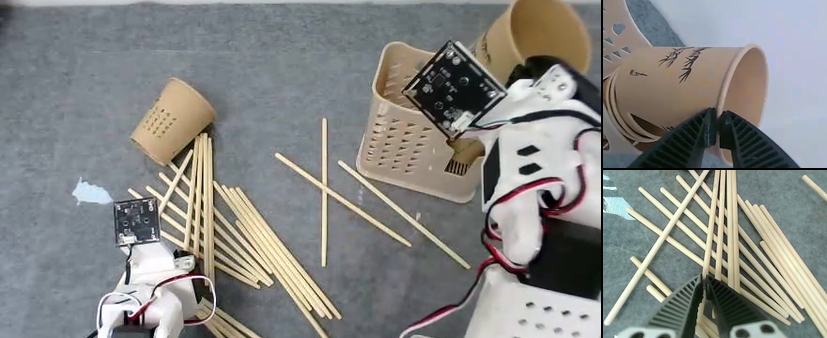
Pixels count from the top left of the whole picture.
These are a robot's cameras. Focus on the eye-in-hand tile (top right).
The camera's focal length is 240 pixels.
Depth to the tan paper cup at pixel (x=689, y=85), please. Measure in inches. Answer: 5.7 inches
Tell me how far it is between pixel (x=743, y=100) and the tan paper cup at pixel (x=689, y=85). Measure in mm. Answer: 71 millimeters
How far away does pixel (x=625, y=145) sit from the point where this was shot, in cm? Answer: 20.8 centimeters
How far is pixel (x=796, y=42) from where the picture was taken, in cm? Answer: 48.1 centimeters
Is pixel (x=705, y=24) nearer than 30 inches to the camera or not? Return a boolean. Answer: true
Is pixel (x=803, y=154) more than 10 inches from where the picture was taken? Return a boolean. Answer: true
